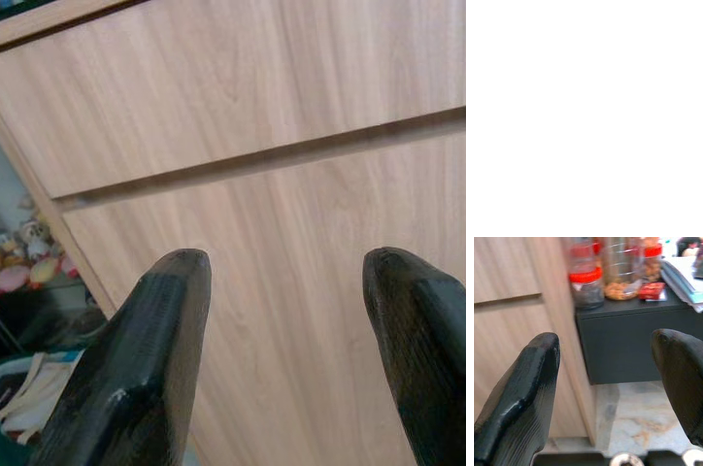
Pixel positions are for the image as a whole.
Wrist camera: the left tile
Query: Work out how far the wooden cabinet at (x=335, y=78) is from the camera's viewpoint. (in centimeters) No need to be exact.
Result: around 32 centimeters
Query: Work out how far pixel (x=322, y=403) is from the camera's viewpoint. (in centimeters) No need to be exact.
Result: around 55 centimeters
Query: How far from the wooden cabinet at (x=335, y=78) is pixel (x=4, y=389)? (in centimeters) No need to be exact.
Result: around 98 centimeters
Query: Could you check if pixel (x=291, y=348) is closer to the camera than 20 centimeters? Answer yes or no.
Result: no
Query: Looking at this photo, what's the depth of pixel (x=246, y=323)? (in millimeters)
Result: around 495 millimeters
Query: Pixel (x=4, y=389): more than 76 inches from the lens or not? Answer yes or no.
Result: no
